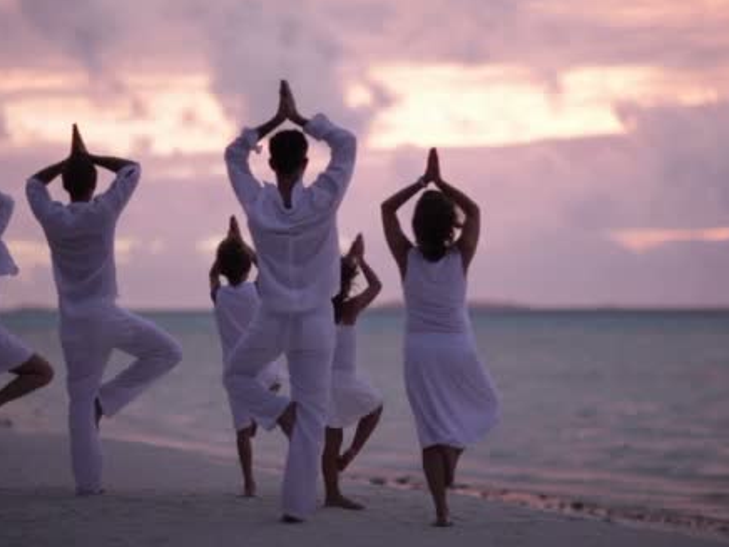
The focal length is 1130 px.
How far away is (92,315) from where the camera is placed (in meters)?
8.65

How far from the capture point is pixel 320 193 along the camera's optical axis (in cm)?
771

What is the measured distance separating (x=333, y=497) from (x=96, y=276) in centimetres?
251

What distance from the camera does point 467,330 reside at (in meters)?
8.02

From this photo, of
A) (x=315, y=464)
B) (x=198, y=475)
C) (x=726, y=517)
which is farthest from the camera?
(x=726, y=517)

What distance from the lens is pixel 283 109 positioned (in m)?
7.89

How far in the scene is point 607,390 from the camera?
37.3 m

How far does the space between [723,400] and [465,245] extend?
27373 mm

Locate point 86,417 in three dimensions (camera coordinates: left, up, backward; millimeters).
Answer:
(2156, -1114, -8727)

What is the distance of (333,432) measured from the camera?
8.95 m

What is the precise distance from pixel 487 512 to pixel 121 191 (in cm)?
385

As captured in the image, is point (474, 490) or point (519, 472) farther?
point (519, 472)

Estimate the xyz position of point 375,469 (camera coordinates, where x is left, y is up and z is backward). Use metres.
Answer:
(-0.16, -2.86, -16.57)

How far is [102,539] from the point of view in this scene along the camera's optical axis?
23.2 ft

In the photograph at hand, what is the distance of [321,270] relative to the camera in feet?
25.5

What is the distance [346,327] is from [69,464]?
13.5 ft

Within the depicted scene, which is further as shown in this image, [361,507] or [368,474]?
[368,474]

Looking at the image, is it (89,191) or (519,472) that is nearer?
(89,191)

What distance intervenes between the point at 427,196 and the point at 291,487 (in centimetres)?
222

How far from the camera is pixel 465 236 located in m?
7.85

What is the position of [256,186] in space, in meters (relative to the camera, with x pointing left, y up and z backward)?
(0.76, 0.61, -7.94)

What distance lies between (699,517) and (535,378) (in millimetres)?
29769

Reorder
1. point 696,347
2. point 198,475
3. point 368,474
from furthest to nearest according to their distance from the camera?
point 696,347 > point 368,474 > point 198,475
